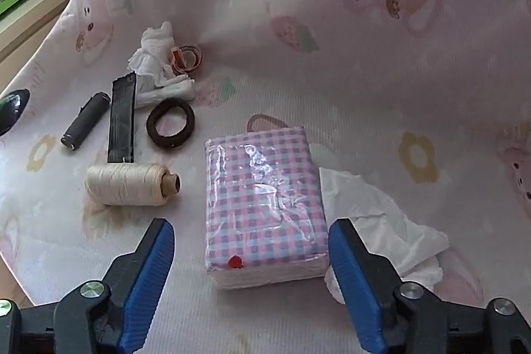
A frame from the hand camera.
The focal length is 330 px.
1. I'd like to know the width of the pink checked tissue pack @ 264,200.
0.050 m
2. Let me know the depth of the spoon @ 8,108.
0.153 m
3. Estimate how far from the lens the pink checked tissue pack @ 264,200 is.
0.140 m
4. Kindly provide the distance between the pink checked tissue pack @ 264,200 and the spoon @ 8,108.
0.151 m
